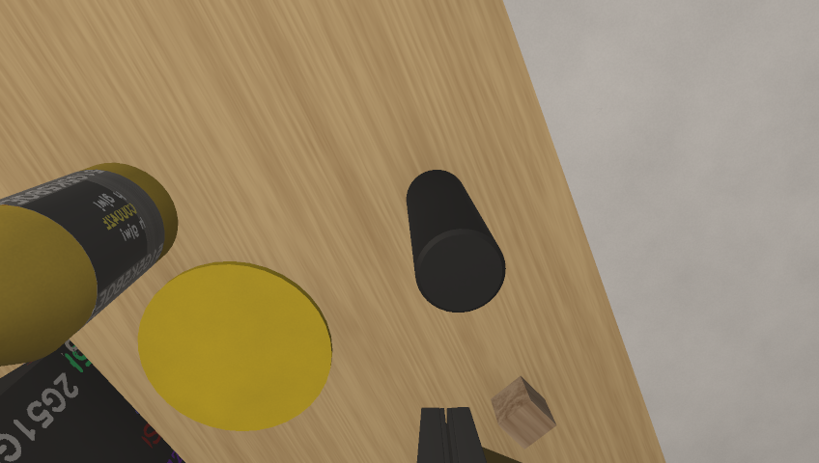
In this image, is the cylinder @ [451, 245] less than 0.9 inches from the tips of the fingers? No.
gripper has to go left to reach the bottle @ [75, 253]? Yes.
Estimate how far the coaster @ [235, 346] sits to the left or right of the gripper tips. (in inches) Left: 3.7 inches.
